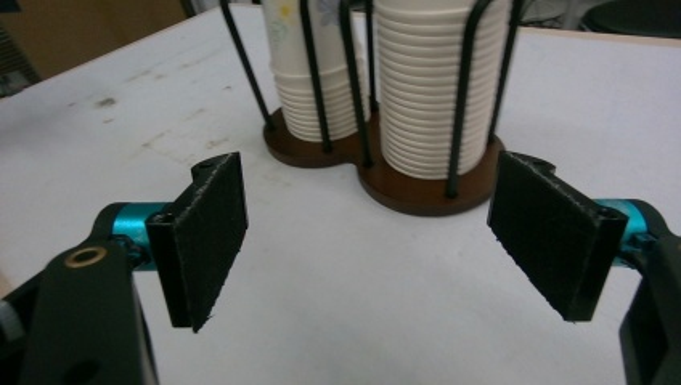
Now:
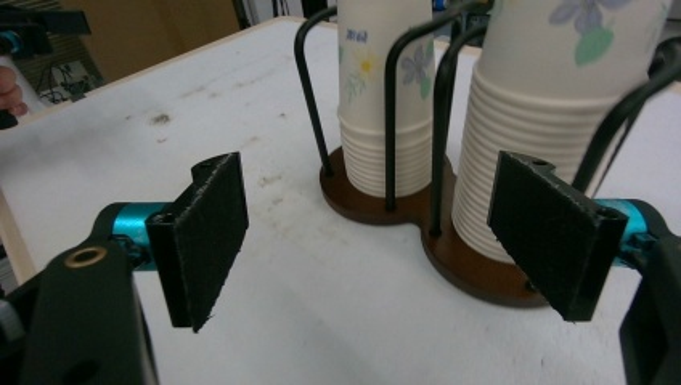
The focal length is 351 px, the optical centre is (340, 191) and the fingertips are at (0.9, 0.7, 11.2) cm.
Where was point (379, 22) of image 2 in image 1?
out of view
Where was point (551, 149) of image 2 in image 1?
[441, 58]
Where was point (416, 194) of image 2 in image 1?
[351, 136]
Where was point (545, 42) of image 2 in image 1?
out of view
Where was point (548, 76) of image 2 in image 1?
out of view
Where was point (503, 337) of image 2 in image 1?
[428, 240]
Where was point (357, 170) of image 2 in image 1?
[293, 118]
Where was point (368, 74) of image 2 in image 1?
[288, 18]
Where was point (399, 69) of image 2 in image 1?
[313, 10]
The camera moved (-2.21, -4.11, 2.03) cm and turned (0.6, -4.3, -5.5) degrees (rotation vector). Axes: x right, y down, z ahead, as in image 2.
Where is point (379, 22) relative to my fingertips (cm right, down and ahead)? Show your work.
Match in image 1: out of view, so can't triangulate
Estimated depth: about 18.6 cm
Right of the camera = (x - centre x) * depth / focal length = (379 - 340) * 18.6 / 351 = 2.1 cm
Down from the camera = (y - centre y) * depth / focal length = (22 - 191) * 18.6 / 351 = -9.0 cm
Offset = (right, down, depth) - fingertips = (2.1, -9.0, 18.6) - (0.9, 0.7, 11.2) = (1.2, -9.7, 7.4) cm
Would closing now pinch that exact spot? no
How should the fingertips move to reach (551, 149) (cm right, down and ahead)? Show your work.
Match in image 1: (441, 58)
Lens distortion: small
With the camera's turn undone = (441, 58) rotated by (-0.6, 4.3, 5.5) degrees = (482, 71)
Parallax in y = 71 - 149 = -78 px
Pixels from centre = 71 - 191 = -120 px
Depth = (focal length * move down - pixels from centre * move ahead) / parallax = (351 * (-4.11) - (-120) * 2.03) / (-78) = (-1442.61 - (-243.6)) / (-78) = -1199.01 / (-78) = 15.4 cm
Right of the camera: about 9.4 cm
Down from the camera: about -1.9 cm
Offset = (right, down, depth) - fingertips = (9.4, -1.9, 15.4) - (0.9, 0.7, 11.2) = (8.5, -2.6, 4.2) cm
Would closing now pinch that exact spot? no
